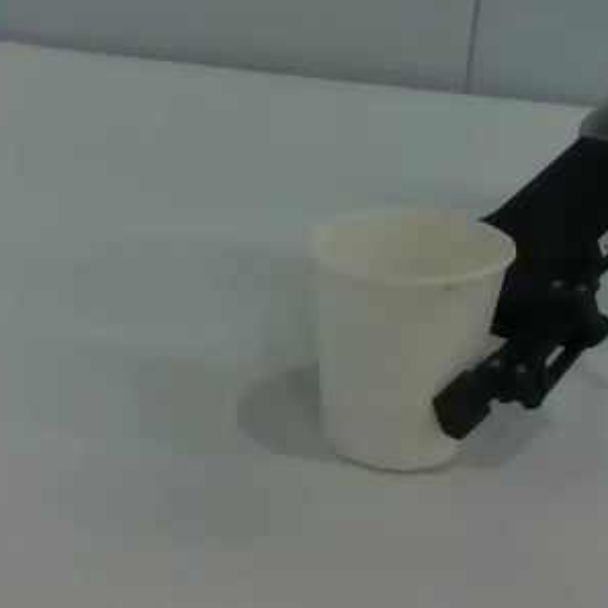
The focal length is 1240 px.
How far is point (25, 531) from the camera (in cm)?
41.3
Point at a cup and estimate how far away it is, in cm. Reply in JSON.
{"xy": [406, 291], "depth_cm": 41.5}
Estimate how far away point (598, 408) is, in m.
0.503
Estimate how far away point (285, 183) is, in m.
0.703
